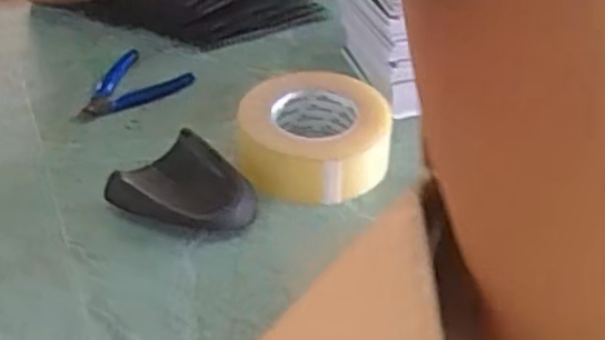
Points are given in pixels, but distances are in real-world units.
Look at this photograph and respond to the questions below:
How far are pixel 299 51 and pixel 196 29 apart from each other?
0.129 m

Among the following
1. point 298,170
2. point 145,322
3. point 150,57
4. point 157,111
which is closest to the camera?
point 145,322

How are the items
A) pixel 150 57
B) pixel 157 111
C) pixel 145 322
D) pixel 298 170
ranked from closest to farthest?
pixel 145 322 → pixel 298 170 → pixel 157 111 → pixel 150 57

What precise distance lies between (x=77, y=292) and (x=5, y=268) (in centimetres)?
6.6

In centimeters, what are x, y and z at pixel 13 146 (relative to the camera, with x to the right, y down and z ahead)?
(-27.0, -2.3, 73.0)

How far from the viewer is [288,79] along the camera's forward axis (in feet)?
2.354

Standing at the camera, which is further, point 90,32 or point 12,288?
point 90,32

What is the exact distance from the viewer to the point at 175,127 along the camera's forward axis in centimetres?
74.0

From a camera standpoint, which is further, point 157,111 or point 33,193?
point 157,111

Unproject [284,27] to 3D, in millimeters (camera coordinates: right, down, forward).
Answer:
(-22, -168, 904)

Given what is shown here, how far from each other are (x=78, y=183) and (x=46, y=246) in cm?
7.8

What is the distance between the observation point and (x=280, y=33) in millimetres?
896

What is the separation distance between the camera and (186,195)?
25.58 inches

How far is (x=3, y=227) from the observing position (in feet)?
2.112

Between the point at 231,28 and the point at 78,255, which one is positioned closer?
the point at 78,255

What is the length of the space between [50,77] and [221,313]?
0.398 m

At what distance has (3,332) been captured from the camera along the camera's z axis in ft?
1.842

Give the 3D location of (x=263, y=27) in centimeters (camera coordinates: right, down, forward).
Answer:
(-4.6, -16.7, 90.4)

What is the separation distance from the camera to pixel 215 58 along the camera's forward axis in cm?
86.6

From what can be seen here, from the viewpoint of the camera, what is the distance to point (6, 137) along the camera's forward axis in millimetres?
740

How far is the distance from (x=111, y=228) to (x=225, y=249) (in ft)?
0.314

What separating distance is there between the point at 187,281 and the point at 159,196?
0.087 meters

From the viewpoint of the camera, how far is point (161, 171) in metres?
0.675
